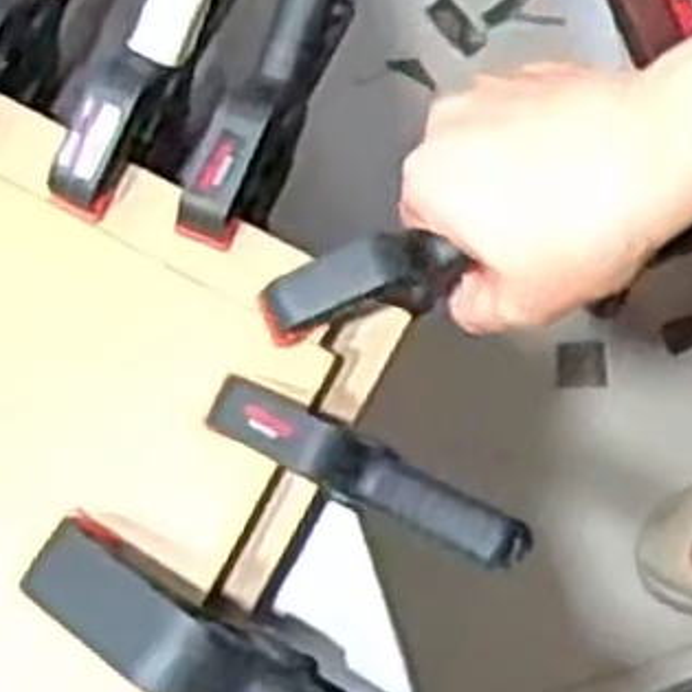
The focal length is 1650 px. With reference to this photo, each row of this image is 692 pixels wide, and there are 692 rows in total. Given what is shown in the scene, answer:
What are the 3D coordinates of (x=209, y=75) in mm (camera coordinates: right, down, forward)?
(-53, -105, 640)

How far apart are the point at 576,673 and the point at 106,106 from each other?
34.01 inches

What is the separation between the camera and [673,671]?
1328 mm

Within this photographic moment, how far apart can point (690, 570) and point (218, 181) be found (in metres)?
0.86

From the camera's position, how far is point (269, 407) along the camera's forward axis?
55.1 centimetres

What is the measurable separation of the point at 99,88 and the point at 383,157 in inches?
37.04

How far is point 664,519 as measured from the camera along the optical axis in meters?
1.35

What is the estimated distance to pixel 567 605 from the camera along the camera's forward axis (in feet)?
4.38

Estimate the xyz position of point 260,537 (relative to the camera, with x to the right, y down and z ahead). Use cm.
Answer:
(-2.9, 6.5, 57.7)

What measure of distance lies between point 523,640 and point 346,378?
77.5 cm

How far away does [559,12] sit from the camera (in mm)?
1468

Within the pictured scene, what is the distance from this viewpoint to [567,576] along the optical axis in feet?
4.39

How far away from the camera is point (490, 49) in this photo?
1.47m

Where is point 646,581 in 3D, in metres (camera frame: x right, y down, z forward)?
(0.246, 0.192, 1.345)

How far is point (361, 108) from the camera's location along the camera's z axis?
1.49 meters

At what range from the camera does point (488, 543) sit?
0.53 m
